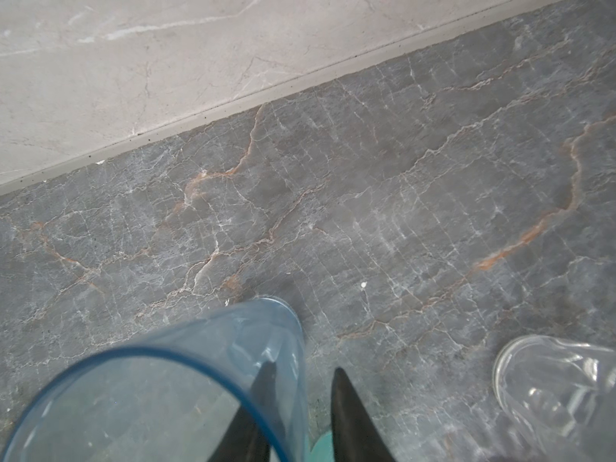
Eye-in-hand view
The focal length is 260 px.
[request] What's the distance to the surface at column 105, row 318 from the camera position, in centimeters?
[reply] 22.4 cm
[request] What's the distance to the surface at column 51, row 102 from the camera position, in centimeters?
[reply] 20.0 cm
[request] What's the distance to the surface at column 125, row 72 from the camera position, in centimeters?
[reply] 19.3 cm
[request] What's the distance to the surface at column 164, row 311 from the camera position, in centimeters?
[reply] 21.7 cm
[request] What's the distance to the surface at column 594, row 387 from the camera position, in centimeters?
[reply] 17.2 cm
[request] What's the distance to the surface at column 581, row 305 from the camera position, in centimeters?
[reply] 17.8 cm
